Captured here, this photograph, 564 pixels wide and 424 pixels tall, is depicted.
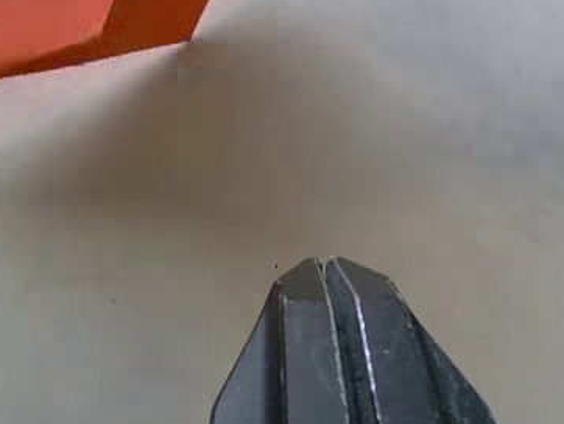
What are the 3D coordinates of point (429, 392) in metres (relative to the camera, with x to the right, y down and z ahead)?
(0.016, 0.019, 0.064)

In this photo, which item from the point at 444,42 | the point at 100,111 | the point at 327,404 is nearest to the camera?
the point at 327,404

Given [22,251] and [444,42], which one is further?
[444,42]

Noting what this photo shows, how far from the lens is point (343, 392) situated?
2.49 inches

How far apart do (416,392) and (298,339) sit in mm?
14

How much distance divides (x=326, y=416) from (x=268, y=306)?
2.0cm

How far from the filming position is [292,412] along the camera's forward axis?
0.200ft

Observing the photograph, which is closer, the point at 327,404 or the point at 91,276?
the point at 327,404

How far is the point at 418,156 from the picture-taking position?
20.4cm

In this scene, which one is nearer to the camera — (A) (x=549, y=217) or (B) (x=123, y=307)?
(B) (x=123, y=307)

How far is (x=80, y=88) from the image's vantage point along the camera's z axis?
182 mm

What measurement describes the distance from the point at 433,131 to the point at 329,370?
0.162 m

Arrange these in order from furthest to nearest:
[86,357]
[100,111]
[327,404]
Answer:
[100,111] > [86,357] > [327,404]

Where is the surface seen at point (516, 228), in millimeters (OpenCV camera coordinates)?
(76, 5, 198)

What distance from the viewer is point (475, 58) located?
0.808ft

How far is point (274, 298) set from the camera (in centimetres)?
7.7

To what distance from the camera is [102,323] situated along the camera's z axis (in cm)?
13.9

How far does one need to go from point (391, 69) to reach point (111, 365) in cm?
14.9

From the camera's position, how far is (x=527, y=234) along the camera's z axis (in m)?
0.197

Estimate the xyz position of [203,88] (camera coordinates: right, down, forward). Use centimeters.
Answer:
(-2.5, -3.9, 19.6)

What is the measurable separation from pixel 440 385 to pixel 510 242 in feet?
0.456

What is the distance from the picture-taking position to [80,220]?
15.4cm
